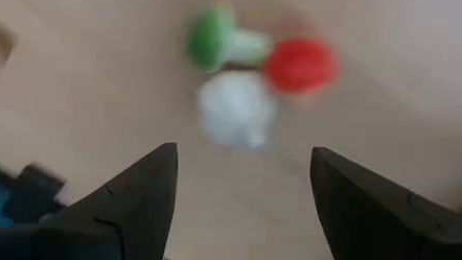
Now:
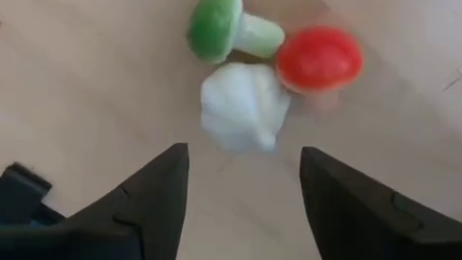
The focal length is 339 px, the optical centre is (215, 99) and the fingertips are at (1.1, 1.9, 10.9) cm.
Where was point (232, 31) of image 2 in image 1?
[226, 47]
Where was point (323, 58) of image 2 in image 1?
[304, 68]
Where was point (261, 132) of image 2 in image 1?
[254, 131]
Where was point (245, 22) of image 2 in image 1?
[236, 39]
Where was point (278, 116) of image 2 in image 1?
[269, 117]
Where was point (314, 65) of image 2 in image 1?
[297, 73]
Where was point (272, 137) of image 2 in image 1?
[264, 134]
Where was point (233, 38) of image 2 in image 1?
[227, 52]
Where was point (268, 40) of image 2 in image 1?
[256, 50]
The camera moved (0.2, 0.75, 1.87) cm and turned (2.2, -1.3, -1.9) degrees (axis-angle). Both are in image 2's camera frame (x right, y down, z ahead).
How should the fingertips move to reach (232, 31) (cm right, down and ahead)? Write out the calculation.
Match in image 1: (226, 47)
Lens distortion: small
Corrected for the turn = (226, 47) rotated by (-2.2, 1.3, 1.9) degrees = (235, 61)
Shift in y = 61 - 31 = 30 px
Pixels from centre = 61 - 99 = -38 px
Depth = (focal length * move down - pixels from centre * move ahead) / shift = (339 * 0.75 - (-38) * 1.87) / 30 = (254.25 - (-71.06)) / 30 = 325.31 / 30 = 10.8 cm
Right of the camera = (x - centre x) * depth / focal length = (232 - 215) * 10.8 / 339 = 0.5 cm
Down from the camera = (y - centre y) * depth / focal length = (31 - 99) * 10.8 / 339 = -2.2 cm
From the fingertips = (right, down, depth) - fingertips = (0.5, -2.2, 10.8) - (1.1, 1.9, 10.9) = (-0.6, -4.1, -0.1) cm
Would closing now pinch that exact spot? no
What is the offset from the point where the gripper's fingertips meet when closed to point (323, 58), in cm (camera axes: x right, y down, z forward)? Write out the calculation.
Match in image 1: (304, 68)
Lens distortion: small
Corrected for the turn = (304, 68) rotated by (-2.2, 1.3, 1.9) degrees = (313, 84)
Shift in y = 84 - 58 = 26 px
Pixels from centre = 84 - 99 = -15 px
Depth = (focal length * move down - pixels from centre * move ahead) / shift = (339 * 0.75 - (-15) * 1.87) / 26 = (254.25 - (-28.05)) / 26 = 282.3 / 26 = 10.9 cm
Right of the camera = (x - centre x) * depth / focal length = (323 - 215) * 10.9 / 339 = 3.5 cm
Down from the camera = (y - centre y) * depth / focal length = (58 - 99) * 10.9 / 339 = -1.3 cm
From the fingertips = (right, down, depth) - fingertips = (3.5, -1.3, 10.9) - (1.1, 1.9, 10.9) = (2.4, -3.2, 0.0) cm
Would closing now pinch that exact spot? no
